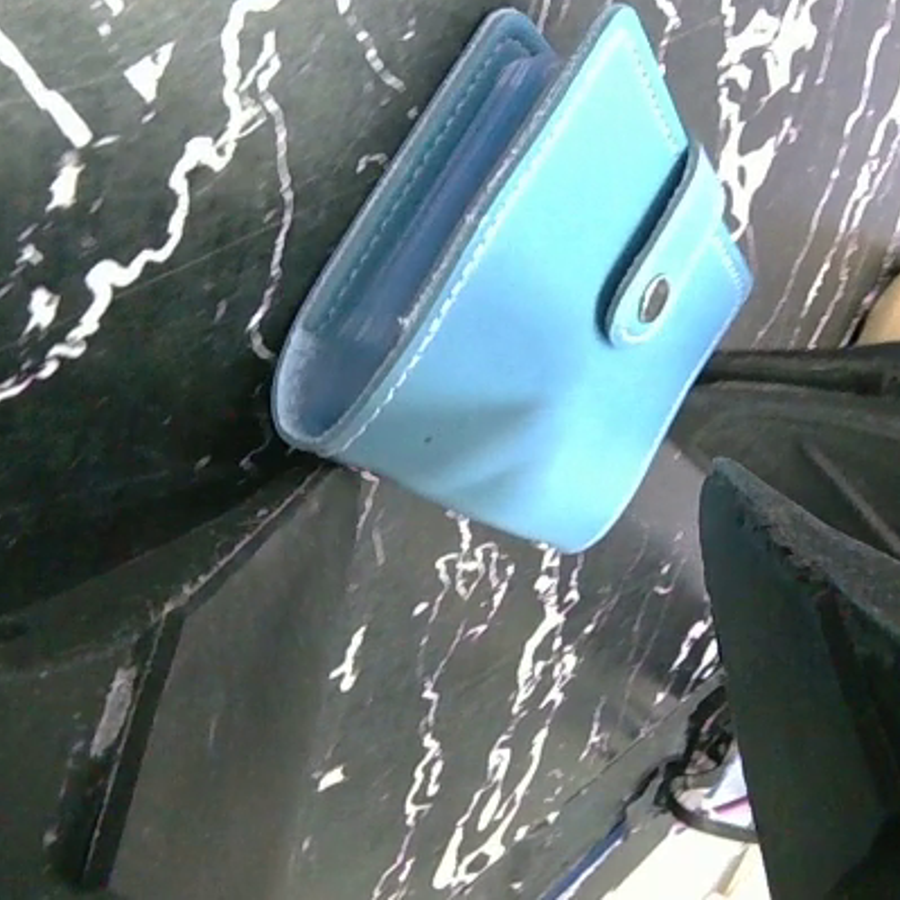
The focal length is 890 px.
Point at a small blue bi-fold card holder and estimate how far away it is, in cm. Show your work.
Location: (517, 312)
Edge pixels: (416, 490), (657, 67)
Size in pixels = sqrt((657 - 416)**2 + (490 - 67)**2) = 487 px
Real size ~ 7.7 cm
Distance from the camera = focal length * real size / size in pixels = 890 * 7.7 / 487 = 14.1 cm
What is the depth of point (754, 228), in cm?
24.2
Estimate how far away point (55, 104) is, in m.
0.091
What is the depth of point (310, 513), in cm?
11.9
